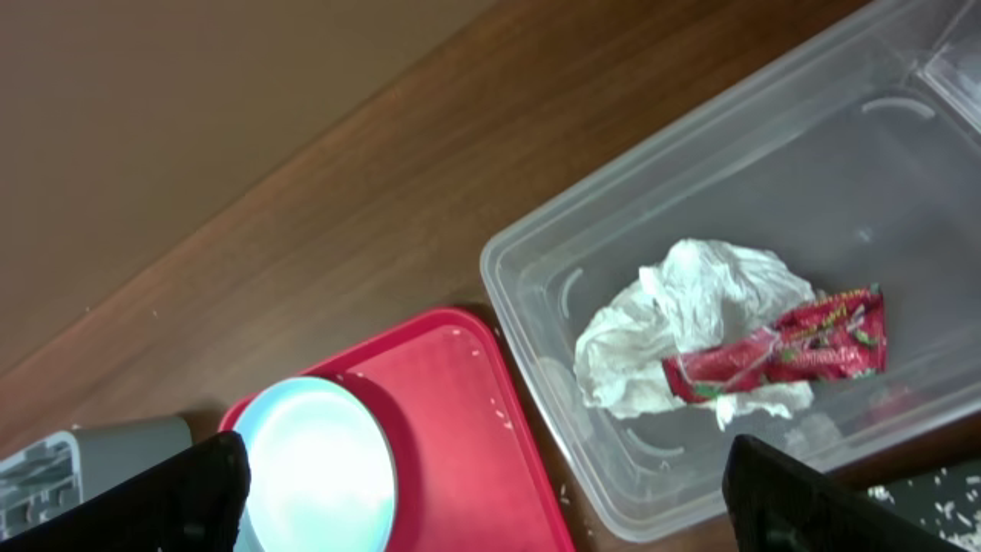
Query: Estimate depth: the white tissue. [mm]
Result: About 317 mm
Query: What is the current distance between the fingertips and the red wrapper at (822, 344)? [mm]
Result: About 281 mm
Query: Determine the left-right offset of the red tray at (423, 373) from the fingertips. [mm]
Result: Left: 54 mm
Query: How far in front of the end effector tip, along its axis, is the red tray? [mm]
Result: About 272 mm
